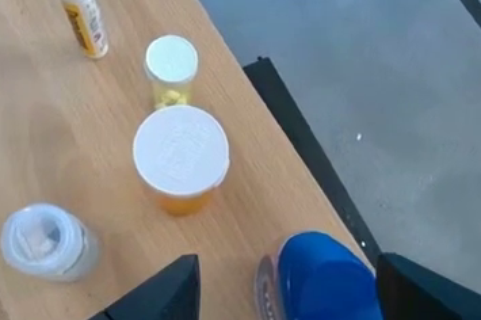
> If you stood in front of the camera, facing it, which way, right or left, would you turn your head to look straight at the small white bottle at (92,44)? Return JSON.
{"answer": "right"}
> Tap the small white bottle at (92,44) on its side nearest the white cap at (171,52). Does it scoot left or right as the camera sees it? Return JSON.
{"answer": "left"}
